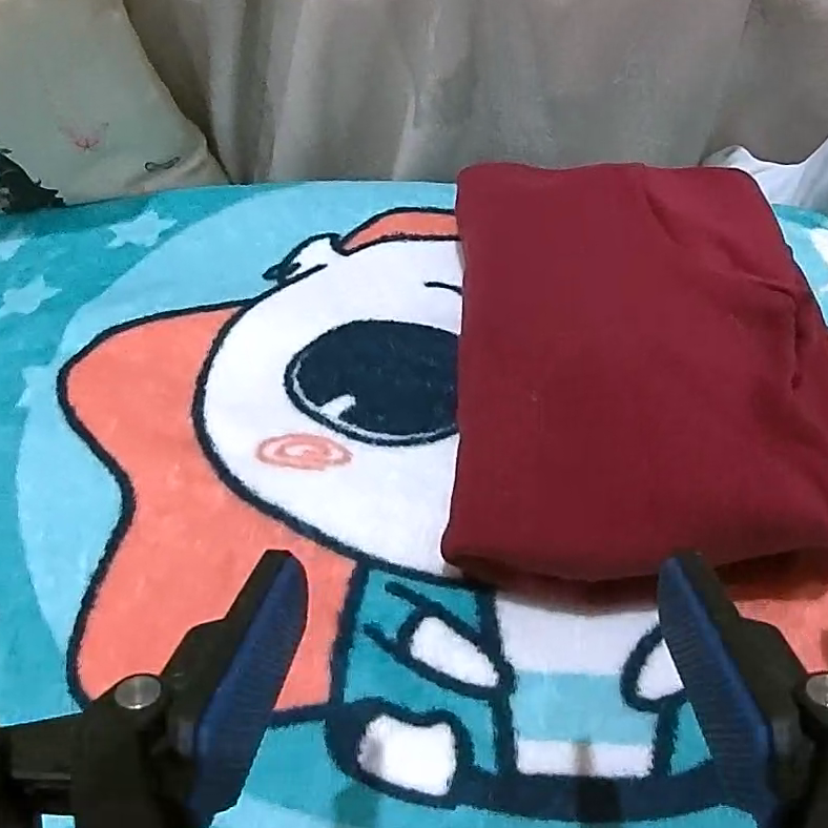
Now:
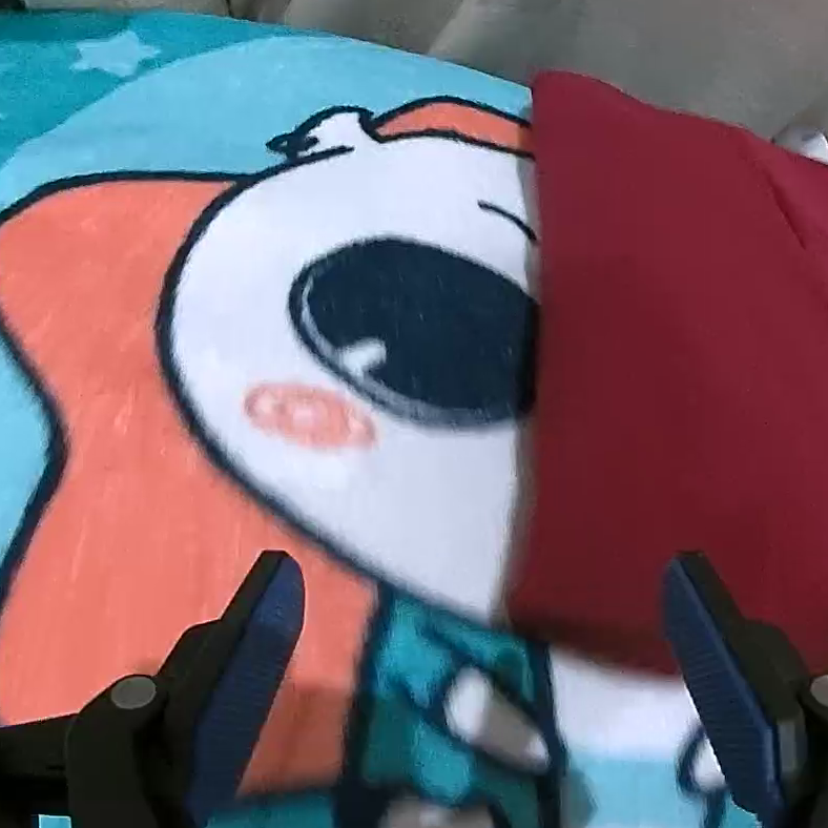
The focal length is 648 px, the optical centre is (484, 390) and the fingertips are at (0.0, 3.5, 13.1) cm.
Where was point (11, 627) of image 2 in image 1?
[95, 626]
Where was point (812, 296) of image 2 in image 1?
[689, 281]
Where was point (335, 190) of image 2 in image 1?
[314, 297]
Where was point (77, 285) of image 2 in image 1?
[133, 396]
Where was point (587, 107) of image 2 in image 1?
[497, 186]
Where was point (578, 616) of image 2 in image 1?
[509, 564]
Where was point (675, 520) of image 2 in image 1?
[584, 479]
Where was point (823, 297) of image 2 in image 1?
[698, 279]
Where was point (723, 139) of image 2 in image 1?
[608, 176]
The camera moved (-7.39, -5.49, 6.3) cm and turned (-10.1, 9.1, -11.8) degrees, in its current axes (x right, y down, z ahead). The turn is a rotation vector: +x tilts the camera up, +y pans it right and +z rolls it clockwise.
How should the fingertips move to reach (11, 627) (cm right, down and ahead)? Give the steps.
In image 1: (95, 626)
Lens distortion: too large to triangulate
Depth ≈ 16.2 cm
Right of the camera ≈ -15.8 cm
Down from the camera ≈ 7.9 cm
Offset = (right, down, depth) − fingertips = (-15.8, 7.9, 16.2) − (0.0, 3.5, 13.1) = (-15.8, 4.4, 3.1) cm
Is that point where the fingertips would close? no
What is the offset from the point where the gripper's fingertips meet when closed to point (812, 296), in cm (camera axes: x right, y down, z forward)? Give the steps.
In image 1: (689, 281)
Lens distortion: too large to triangulate
Depth ≈ 25.2 cm
Right of the camera ≈ 14.2 cm
Down from the camera ≈ -4.0 cm
Offset = (right, down, depth) − fingertips = (14.2, -4.0, 25.2) − (0.0, 3.5, 13.1) = (14.2, -7.5, 12.1) cm
Is that point where the fingertips would close? no
